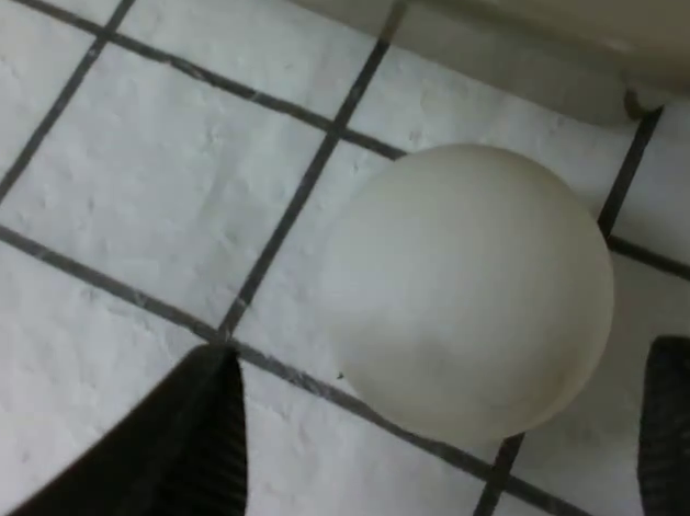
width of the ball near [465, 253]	3.8 cm.
